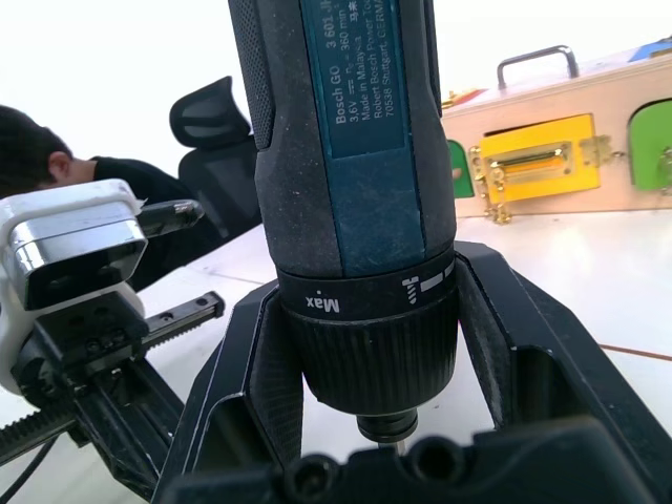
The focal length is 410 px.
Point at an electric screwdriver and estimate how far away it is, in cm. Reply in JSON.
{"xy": [341, 72], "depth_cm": 6.3}
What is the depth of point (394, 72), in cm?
6.4
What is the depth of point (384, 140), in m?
0.07
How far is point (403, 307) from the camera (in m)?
0.07
